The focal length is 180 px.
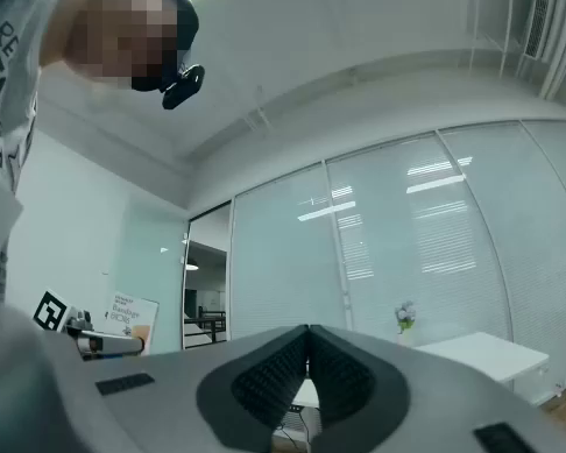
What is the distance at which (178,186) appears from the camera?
2449 millimetres

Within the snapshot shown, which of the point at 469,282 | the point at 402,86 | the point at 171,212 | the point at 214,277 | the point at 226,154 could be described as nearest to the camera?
the point at 469,282

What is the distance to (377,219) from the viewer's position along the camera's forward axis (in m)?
1.16

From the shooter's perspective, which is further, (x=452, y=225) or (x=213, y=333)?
(x=213, y=333)

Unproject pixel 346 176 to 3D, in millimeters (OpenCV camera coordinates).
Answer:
(542, -444, 1432)

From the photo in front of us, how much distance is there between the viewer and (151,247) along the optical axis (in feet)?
6.12

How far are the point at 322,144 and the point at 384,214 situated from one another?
3.270ft

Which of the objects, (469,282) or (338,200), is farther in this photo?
(338,200)

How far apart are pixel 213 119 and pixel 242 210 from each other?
145.3 centimetres

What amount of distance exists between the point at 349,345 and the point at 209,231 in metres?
2.87

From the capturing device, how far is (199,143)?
8.336 feet

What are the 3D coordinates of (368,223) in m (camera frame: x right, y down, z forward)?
(0.624, -0.031, 1.186)

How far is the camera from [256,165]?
2.06 meters

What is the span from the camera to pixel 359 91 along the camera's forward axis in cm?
177.2

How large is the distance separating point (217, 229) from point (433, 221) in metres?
2.68

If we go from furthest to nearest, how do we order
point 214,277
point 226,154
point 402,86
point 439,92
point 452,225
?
point 214,277 > point 226,154 > point 402,86 > point 439,92 > point 452,225

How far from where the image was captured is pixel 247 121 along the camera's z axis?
7.185 feet

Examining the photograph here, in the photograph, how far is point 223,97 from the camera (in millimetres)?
1981

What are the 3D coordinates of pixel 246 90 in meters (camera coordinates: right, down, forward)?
(-0.507, -1.705, 1.927)

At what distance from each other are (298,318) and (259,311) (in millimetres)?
365

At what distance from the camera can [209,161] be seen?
9.111ft

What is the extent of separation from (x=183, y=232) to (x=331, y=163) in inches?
82.37

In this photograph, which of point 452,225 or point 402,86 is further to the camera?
point 402,86
